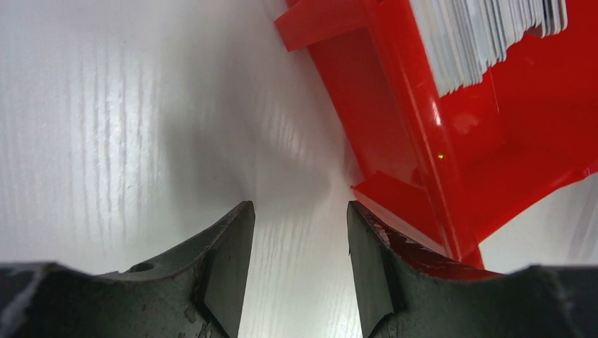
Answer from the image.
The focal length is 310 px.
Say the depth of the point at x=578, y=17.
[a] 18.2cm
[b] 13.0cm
b
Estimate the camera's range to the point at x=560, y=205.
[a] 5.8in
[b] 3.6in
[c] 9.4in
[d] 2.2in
c
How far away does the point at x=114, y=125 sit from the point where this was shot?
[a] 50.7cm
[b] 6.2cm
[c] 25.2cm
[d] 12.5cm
d
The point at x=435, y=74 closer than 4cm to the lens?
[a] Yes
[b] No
b
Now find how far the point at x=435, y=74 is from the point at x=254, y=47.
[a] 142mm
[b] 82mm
b
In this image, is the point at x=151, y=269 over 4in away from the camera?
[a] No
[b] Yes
a
